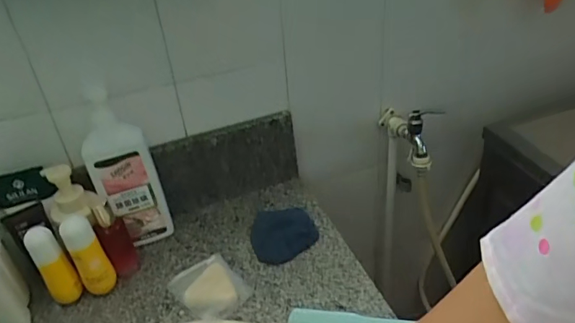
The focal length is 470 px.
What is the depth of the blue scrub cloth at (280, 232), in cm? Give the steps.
Endpoints: (250, 236), (319, 236)
Real size: about 12.4 cm
Size in pixels = 319 - 250 = 69 px
Depth = focal length * real size / size in pixels = 470 * 12.4 / 69 = 84.5 cm
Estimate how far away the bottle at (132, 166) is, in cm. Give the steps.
Endpoints: (89, 86), (151, 243)
Real size: about 28.4 cm
Size in pixels = sqrt((151 - 89)^2 + (243 - 86)^2) = 169 px
Depth = focal length * real size / size in pixels = 470 * 28.4 / 169 = 79.0 cm
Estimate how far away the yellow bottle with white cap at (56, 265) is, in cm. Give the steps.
Endpoints: (33, 226), (73, 303)
Real size: about 13.4 cm
Size in pixels = sqrt((73 - 33)^2 + (303 - 226)^2) = 87 px
Depth = focal length * real size / size in pixels = 470 * 13.4 / 87 = 72.4 cm
